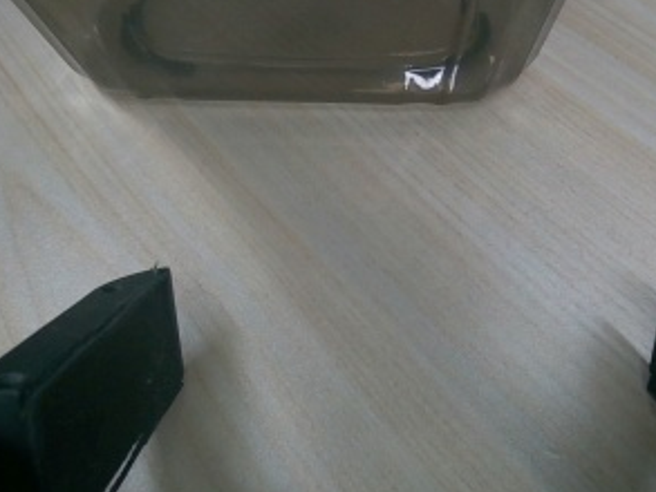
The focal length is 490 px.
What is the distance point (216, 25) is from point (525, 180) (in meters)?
0.098

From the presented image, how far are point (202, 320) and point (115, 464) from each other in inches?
1.53

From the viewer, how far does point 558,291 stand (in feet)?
0.332

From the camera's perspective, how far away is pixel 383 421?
0.092 m

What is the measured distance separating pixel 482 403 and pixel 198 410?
55 millimetres

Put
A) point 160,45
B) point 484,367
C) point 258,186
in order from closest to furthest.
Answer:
point 484,367 → point 258,186 → point 160,45

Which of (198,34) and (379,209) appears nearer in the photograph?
(379,209)

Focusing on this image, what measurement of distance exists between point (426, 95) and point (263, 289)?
0.067m

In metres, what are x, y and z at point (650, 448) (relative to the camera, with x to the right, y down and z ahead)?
(0.061, 0.038, 0.086)

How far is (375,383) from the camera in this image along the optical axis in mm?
96

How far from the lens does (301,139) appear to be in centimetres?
12.5

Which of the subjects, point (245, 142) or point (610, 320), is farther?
point (245, 142)

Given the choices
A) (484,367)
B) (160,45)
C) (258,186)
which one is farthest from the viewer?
(160,45)

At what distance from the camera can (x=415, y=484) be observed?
3.41 inches

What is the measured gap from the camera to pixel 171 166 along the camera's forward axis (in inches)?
4.87

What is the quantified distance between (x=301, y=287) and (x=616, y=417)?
68mm

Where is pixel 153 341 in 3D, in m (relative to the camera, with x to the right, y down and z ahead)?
(-0.027, 0.015, 0.077)

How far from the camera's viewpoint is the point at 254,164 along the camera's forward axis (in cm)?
12.2

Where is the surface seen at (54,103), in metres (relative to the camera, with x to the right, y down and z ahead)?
(-0.072, -0.038, 0.136)

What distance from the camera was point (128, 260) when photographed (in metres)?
0.113

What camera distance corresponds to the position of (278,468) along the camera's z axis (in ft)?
0.295

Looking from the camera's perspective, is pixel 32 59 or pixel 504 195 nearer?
pixel 504 195

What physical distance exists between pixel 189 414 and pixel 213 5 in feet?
0.384
